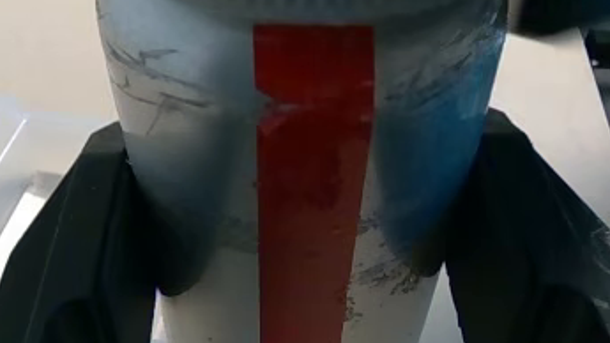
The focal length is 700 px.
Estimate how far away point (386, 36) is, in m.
0.070
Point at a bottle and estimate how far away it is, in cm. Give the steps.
Location: (296, 188)
Edges: (110, 77), (492, 77)
Size in the image = 492 - 110 = 382 px
Physical size ≈ 4.6 cm
Depth = focal length · physical size / size in the image = 700 · 4.6 / 382 = 8.4 cm
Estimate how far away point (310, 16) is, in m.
0.066
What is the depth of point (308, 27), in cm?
6.8
